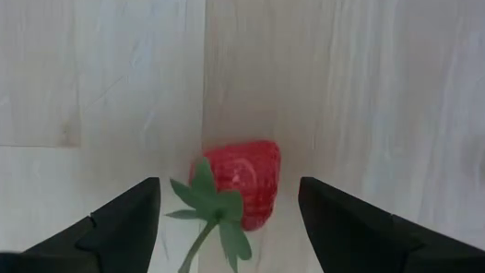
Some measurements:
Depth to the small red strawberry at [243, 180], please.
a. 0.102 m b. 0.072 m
a.

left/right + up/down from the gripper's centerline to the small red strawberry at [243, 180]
0.003 m right and 0.008 m up.

